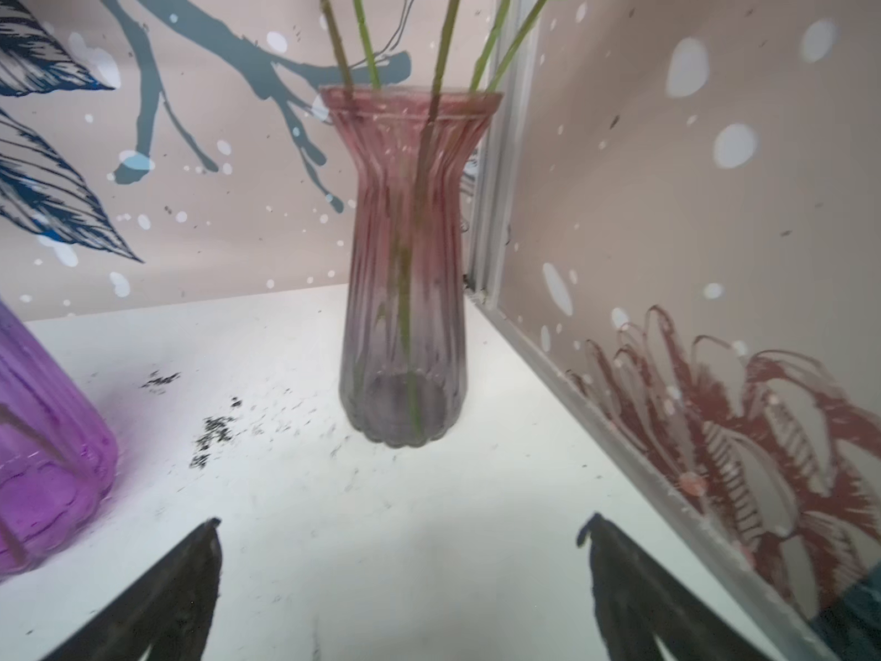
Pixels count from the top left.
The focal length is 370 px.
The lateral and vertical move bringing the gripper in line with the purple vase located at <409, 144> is 4 millimeters to the right and 80 millimeters up.
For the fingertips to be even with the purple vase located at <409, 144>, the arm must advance 136 millimeters.
